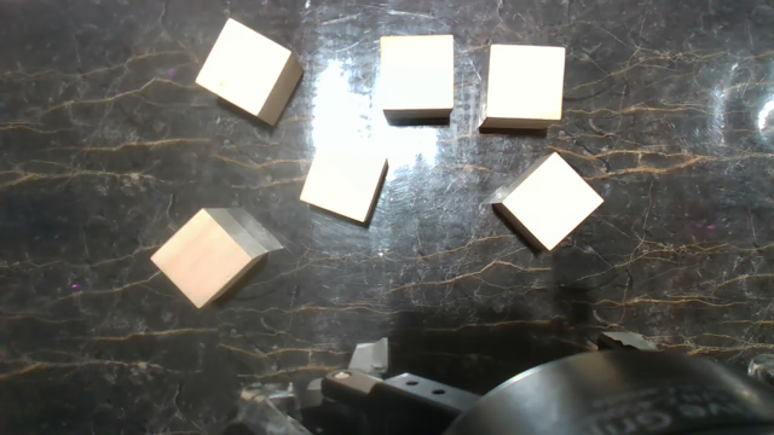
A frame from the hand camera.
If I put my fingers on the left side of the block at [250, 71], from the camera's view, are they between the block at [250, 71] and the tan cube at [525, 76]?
No.
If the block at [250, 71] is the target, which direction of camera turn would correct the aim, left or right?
Left.
